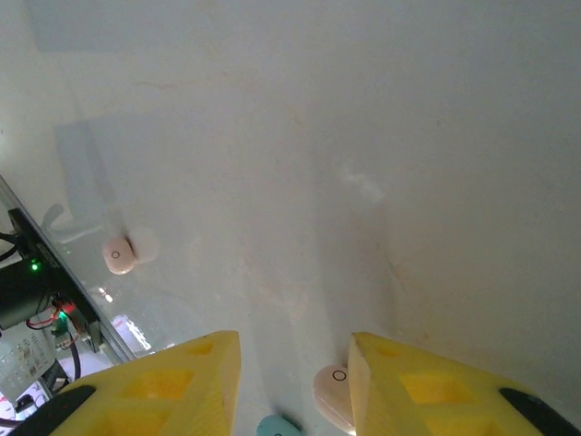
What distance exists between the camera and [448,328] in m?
0.083

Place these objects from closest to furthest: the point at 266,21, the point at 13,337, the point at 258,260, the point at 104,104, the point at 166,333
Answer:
the point at 266,21, the point at 258,260, the point at 104,104, the point at 166,333, the point at 13,337

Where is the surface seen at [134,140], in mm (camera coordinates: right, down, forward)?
(-66, -33, 153)

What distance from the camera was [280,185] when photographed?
0.102 metres

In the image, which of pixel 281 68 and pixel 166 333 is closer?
pixel 281 68

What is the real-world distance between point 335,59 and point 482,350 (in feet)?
0.232

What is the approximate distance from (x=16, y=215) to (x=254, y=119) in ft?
1.482

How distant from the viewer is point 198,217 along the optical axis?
140 millimetres

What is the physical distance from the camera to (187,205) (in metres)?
0.142

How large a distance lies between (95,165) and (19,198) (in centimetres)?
27.5

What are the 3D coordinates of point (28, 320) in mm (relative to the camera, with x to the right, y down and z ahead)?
(-292, 114, 396)

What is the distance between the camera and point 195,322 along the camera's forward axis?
184 millimetres

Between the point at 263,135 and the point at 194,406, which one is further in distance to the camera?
the point at 263,135

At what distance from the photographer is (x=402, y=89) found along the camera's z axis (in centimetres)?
6.9

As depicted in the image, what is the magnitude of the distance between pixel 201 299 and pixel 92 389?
10.6 cm

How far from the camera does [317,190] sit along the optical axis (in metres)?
0.093

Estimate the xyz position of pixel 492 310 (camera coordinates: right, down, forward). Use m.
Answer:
(0.041, 0.019, 0.074)

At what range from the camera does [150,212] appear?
169mm

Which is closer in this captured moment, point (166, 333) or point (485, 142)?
point (485, 142)

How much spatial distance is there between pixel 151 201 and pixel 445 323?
5.18 inches

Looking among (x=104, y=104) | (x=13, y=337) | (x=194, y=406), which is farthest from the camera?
(x=13, y=337)

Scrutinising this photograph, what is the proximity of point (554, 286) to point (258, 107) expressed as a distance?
7.7 centimetres

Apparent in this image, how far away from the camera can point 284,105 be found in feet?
0.295
